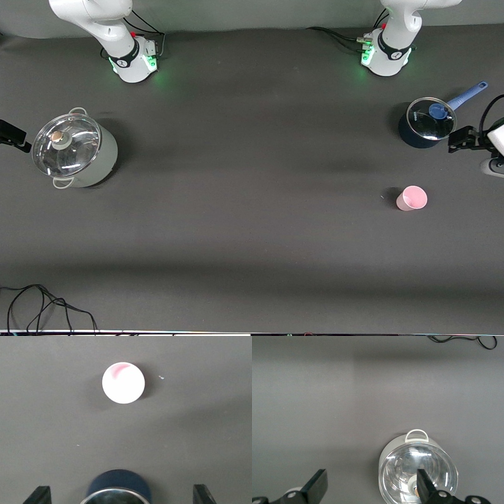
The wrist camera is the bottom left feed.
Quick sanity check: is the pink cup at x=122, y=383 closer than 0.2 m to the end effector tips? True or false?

false

